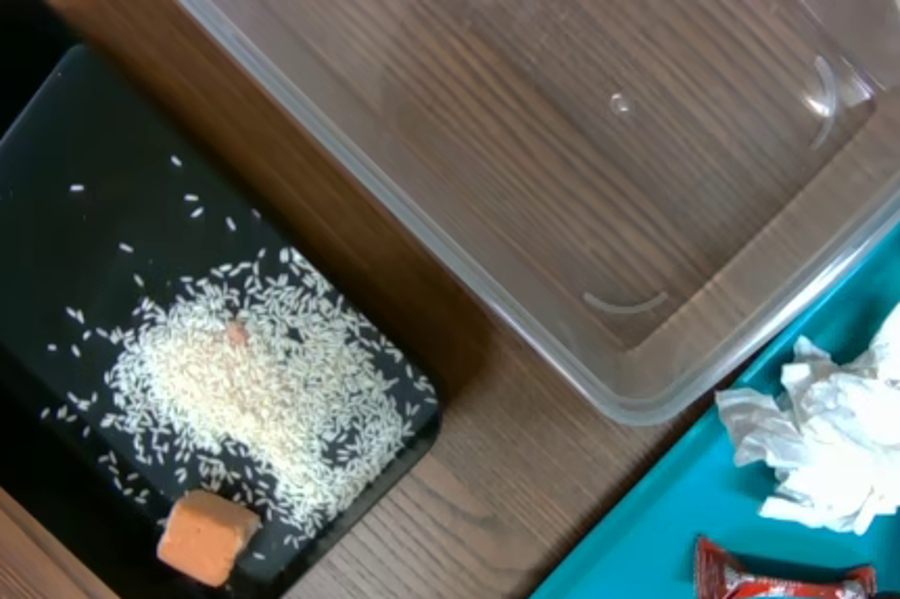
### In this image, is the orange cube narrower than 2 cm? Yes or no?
No

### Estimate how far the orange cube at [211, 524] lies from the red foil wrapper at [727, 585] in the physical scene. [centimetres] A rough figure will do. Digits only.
25

